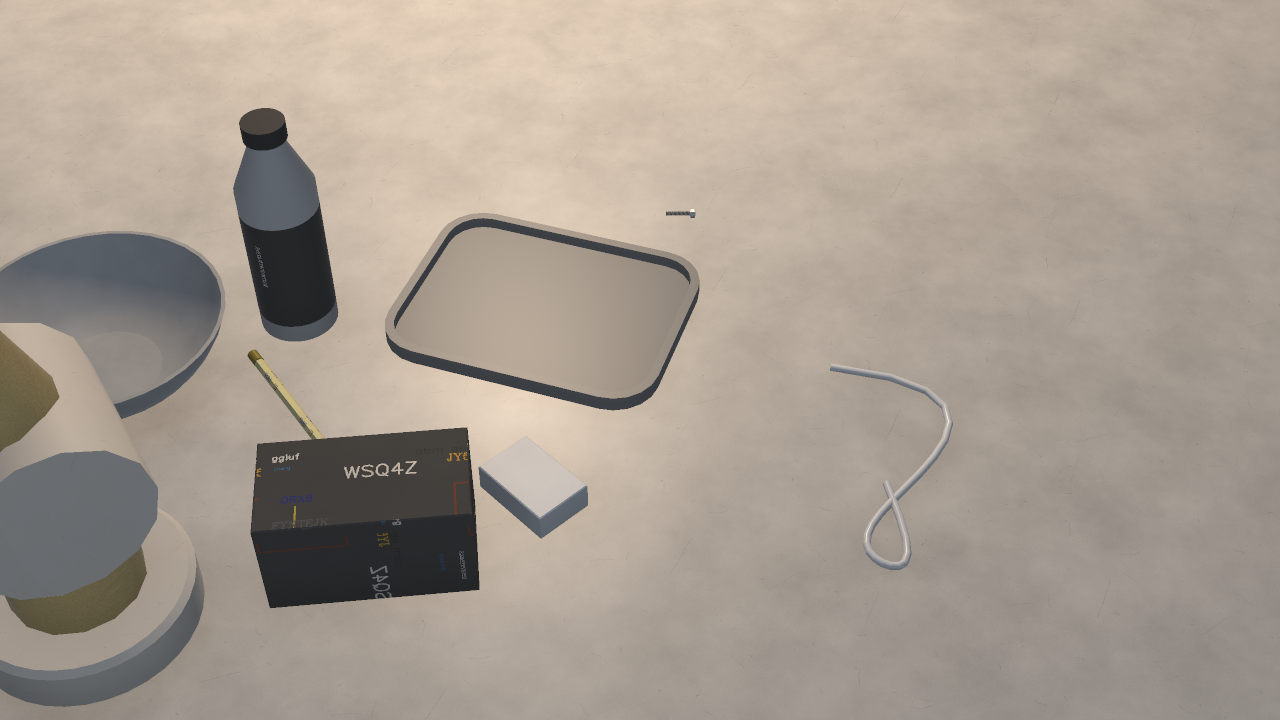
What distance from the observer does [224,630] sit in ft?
3.19

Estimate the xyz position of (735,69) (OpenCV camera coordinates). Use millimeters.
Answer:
(85, -258, 1406)

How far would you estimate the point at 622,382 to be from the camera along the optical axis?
112.3 centimetres

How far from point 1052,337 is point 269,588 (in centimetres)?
58.5

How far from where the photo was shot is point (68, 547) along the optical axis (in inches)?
33.73

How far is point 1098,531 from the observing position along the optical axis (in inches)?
40.69

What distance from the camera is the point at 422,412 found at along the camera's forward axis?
1.10m

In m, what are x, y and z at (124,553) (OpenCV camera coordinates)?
(-0.287, 0.108, 0.882)

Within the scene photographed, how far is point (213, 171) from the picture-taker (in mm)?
1296

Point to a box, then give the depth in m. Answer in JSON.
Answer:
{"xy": [365, 517], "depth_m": 0.941}

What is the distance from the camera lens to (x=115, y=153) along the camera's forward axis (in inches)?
51.68

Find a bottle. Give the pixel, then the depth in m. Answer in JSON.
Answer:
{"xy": [283, 232], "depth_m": 1.083}

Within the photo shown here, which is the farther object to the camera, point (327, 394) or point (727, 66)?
point (727, 66)

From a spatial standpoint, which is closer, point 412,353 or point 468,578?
point 468,578

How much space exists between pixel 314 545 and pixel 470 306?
28.5 centimetres

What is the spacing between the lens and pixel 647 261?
1.22m

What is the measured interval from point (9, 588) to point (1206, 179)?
958 mm

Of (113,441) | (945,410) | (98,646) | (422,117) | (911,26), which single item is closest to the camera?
(113,441)

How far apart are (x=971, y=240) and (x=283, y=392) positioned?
539 millimetres
